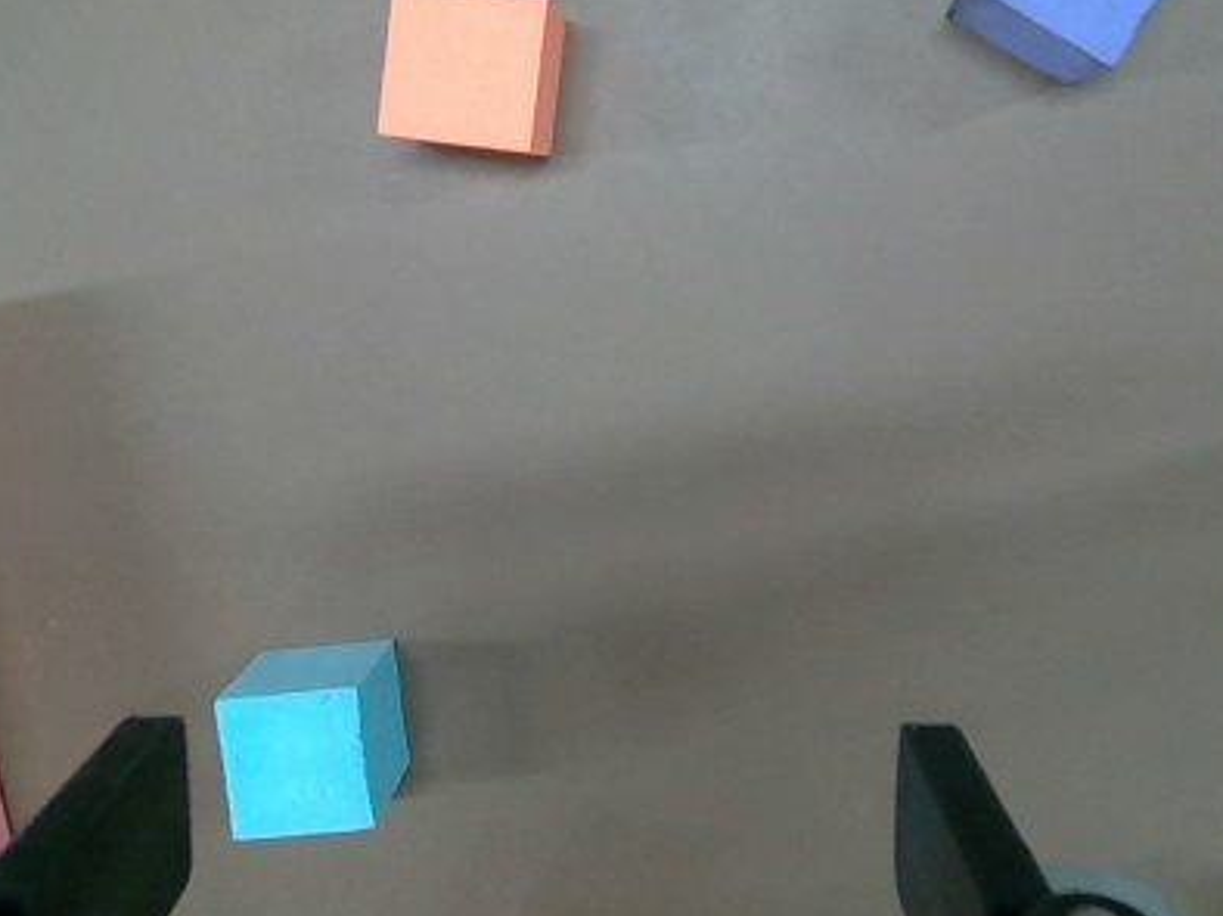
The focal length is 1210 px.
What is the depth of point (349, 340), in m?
0.53
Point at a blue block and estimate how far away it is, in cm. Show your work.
Location: (308, 725)
Endpoints: (303, 650), (323, 832)
Apparent size = sqrt((323 - 303)^2 + (832 - 650)^2) = 183 px
True size ≈ 7.5 cm
Distance = focal length * true size / apparent size = 1210 * 7.5 / 183 = 49.6 cm
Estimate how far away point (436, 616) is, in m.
0.54
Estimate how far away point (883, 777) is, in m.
0.53
